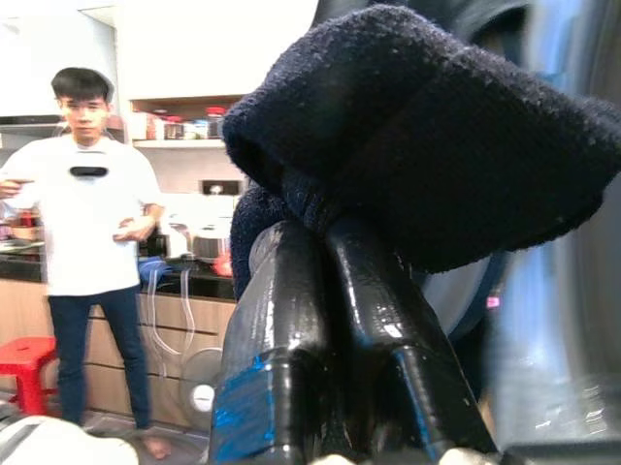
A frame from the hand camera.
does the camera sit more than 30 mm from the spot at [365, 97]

yep

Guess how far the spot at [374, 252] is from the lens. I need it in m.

It's roughly 0.068 m from the lens.

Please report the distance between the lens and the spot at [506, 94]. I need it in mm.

That's 64 mm.

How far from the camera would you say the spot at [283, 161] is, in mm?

Roughly 75 mm.

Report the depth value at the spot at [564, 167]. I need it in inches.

Close to 2.6 in.

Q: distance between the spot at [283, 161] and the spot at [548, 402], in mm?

262 mm

